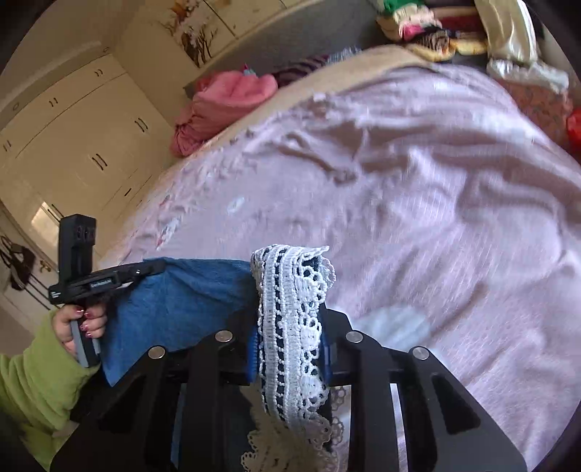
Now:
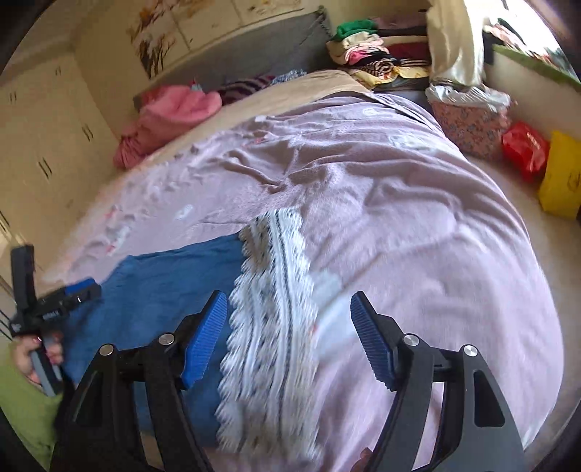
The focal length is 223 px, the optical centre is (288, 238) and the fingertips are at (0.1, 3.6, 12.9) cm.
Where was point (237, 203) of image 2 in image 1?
[297, 196]
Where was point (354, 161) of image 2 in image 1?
[440, 144]
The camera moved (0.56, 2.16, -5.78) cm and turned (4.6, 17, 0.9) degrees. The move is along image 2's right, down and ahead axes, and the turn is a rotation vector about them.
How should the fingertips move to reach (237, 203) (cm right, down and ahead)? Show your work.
Match in image 1: (297, 196)
Lens distortion: small
Corrected for the turn = (297, 196) rotated by (-4.6, -17, -0.9) degrees = (229, 214)
Shift in y = 214 − 203 = 11 px
Pixels from centre = 214 − 238 = -24 px
Depth = (focal length × move down − pixels from centre × move ahead) / shift = (223 × 2.16 − (-24) × (-5.78)) / 11 = (481.68 − 138.72) / 11 = 342.96 / 11 = 31.2 cm
Right of the camera ≈ -7.3 cm
Down from the camera ≈ -5.0 cm
Offset = (right, down, depth) − fingertips = (-7.3, -5.0, 31.2) − (0.1, 3.6, 12.9) = (-7.4, -8.6, 18.3) cm
If I closed now, would that point be between the fingertips? no
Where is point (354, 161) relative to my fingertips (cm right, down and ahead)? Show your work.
Match in image 1: (440, 144)
Lens distortion: too large to triangulate
Depth by eye ≈ 25.0 cm
Right of the camera ≈ 7.9 cm
Down from the camera ≈ -9.3 cm
Offset = (right, down, depth) − fingertips = (7.9, -9.3, 25.0) − (0.1, 3.6, 12.9) = (7.8, -12.9, 12.1) cm
If I closed now, would that point be between the fingertips? no
